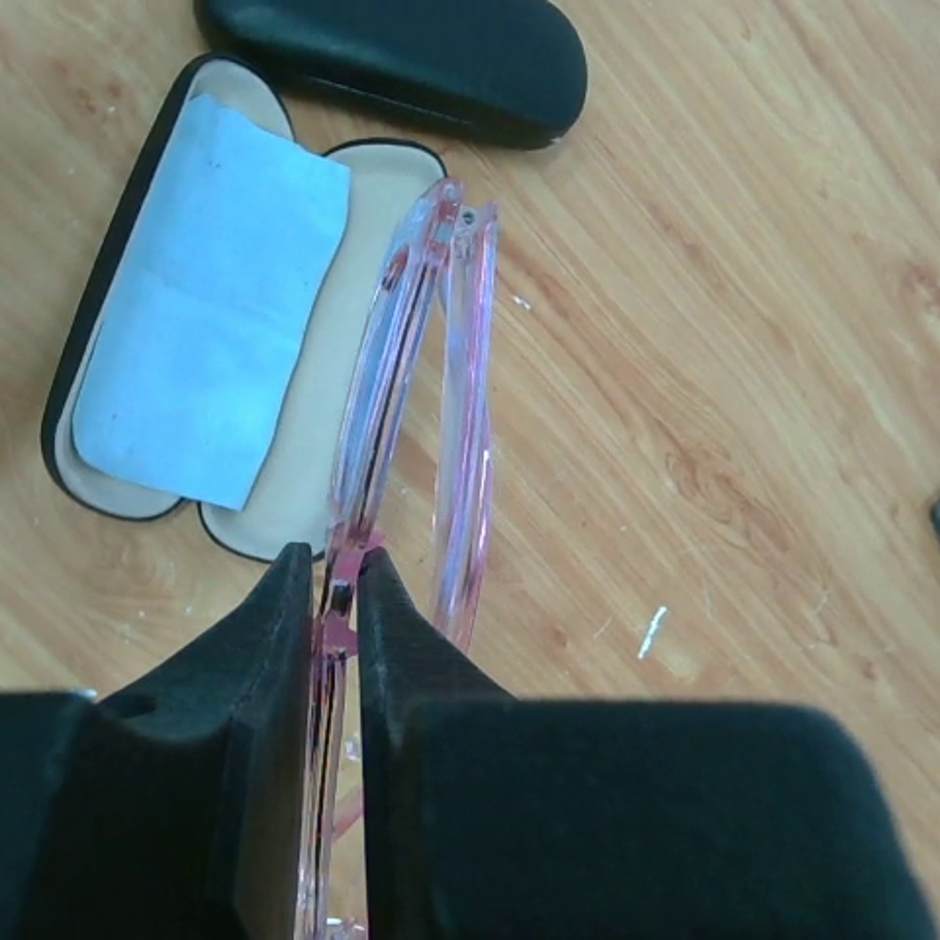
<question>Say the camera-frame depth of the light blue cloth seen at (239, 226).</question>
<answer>10.7 inches</answer>
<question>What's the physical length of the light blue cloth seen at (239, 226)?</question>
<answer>5.3 inches</answer>
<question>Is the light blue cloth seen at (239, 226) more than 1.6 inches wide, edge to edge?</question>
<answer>yep</answer>
